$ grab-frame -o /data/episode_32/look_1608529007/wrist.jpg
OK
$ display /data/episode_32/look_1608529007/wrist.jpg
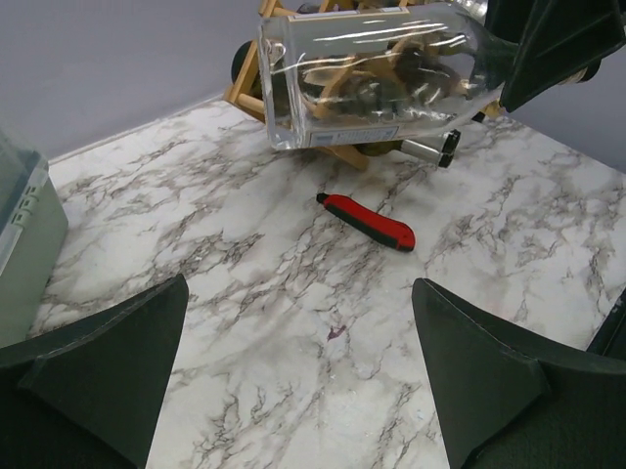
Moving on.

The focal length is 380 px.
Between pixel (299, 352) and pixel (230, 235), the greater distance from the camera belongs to pixel (230, 235).
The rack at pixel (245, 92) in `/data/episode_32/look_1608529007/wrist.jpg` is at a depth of 45 cm.
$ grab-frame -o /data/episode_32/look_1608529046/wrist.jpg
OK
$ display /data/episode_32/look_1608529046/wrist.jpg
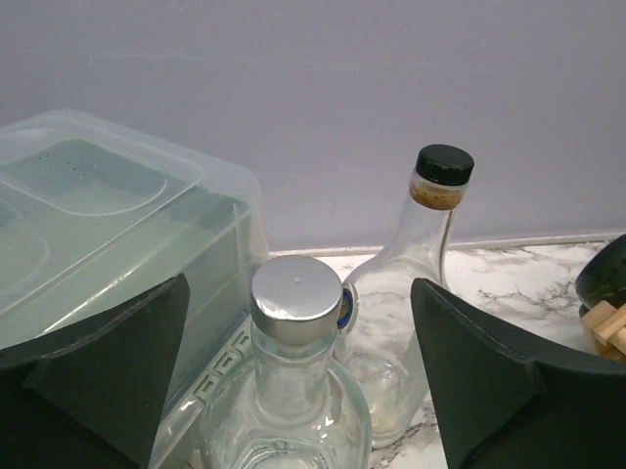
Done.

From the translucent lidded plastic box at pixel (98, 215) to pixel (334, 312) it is 15 cm.
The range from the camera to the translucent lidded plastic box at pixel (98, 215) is 20 cm.
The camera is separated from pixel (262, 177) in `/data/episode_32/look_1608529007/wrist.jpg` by 60 cm.
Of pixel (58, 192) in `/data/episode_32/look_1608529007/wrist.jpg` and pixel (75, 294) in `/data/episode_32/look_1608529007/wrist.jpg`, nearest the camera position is pixel (75, 294) in `/data/episode_32/look_1608529007/wrist.jpg`.
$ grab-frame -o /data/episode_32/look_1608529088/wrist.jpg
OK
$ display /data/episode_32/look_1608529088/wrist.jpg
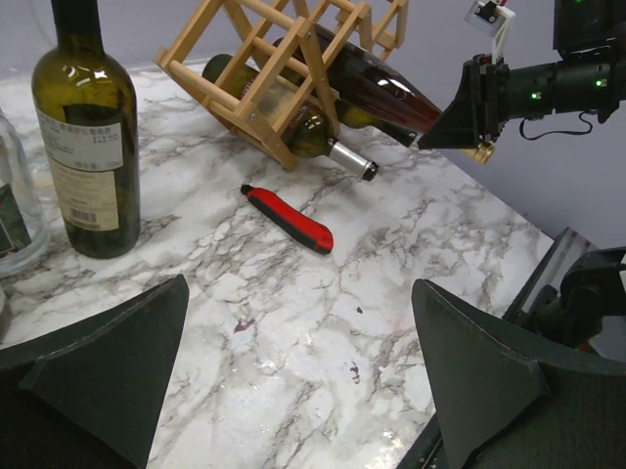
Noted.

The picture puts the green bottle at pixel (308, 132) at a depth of 53 cm.
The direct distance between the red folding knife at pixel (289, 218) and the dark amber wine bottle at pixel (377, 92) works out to 21 cm.
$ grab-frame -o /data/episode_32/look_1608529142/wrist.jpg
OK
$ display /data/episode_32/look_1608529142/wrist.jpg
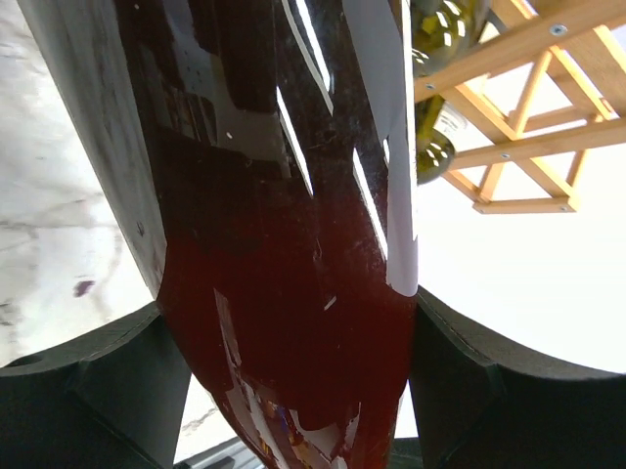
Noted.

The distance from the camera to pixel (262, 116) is 7 cm.
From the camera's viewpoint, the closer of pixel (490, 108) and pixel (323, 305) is pixel (323, 305).
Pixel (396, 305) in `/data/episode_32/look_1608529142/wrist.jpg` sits 10 cm from the camera.
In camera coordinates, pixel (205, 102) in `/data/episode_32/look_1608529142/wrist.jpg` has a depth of 7 cm.
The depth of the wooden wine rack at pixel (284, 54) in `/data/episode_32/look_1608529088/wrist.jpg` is 39 cm.
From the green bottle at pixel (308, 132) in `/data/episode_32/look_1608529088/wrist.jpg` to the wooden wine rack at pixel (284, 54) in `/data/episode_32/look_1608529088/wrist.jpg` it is 15 cm.
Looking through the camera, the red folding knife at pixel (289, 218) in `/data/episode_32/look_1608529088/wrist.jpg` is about 52 cm away.
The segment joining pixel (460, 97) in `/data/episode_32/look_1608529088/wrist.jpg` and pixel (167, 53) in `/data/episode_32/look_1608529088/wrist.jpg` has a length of 34 cm.
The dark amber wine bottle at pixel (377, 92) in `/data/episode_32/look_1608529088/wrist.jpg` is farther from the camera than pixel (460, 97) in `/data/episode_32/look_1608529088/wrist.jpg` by 7 cm.
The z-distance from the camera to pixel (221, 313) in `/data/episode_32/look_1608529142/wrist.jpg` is 9 cm.
